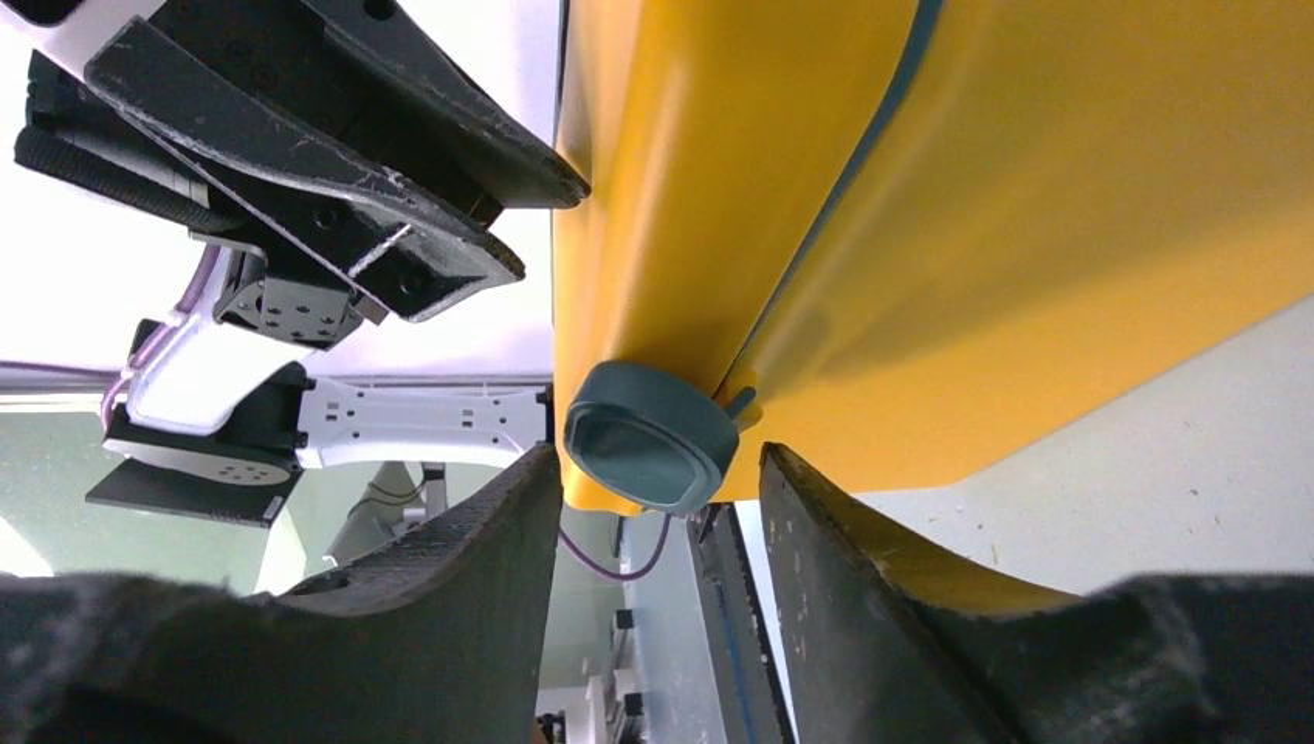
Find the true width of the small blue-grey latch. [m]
0.032 meters
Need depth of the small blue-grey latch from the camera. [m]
0.128 meters
